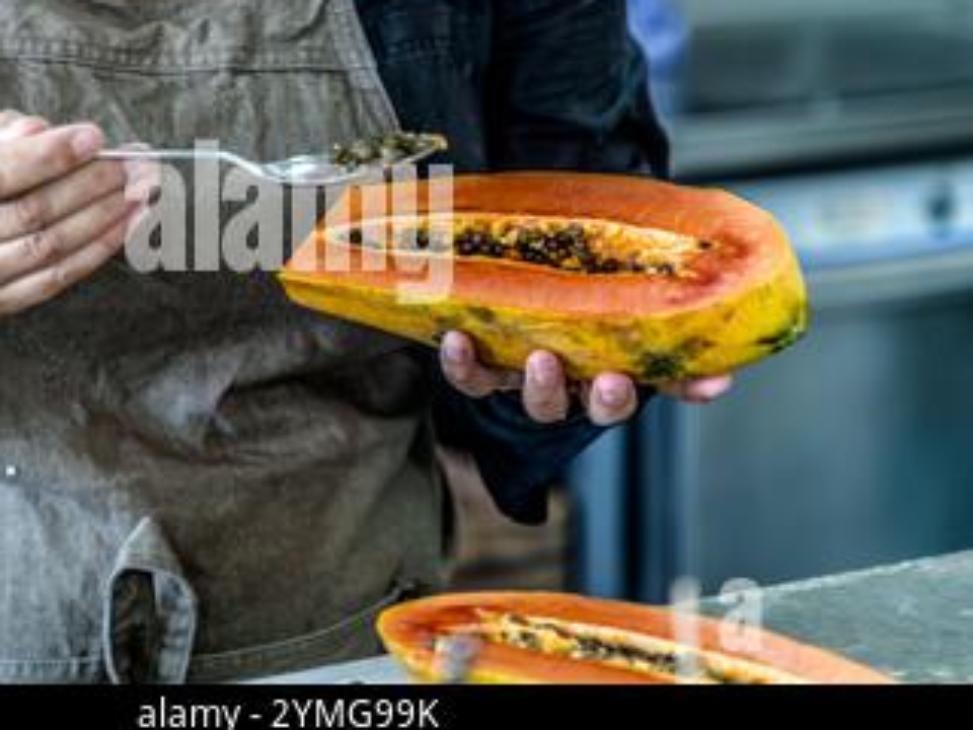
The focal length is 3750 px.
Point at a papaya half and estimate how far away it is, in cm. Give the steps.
Location: (560, 272)
Opposite edges: (299, 247), (804, 290)
Apparent size = sqrt((804 - 299)**2 + (290 - 247)**2) = 507 px
True size ~ 19.3 cm
Depth = focal length * true size / apparent size = 3750 * 19.3 / 507 = 142.8 cm
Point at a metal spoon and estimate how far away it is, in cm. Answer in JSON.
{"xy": [269, 168], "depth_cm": 148.6}
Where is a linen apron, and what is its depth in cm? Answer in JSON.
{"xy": [104, 384], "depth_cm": 155.3}
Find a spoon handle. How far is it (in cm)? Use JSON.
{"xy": [104, 153], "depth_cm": 139.2}
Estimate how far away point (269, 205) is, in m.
1.58
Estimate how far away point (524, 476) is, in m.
1.68
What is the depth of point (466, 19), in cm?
162.6
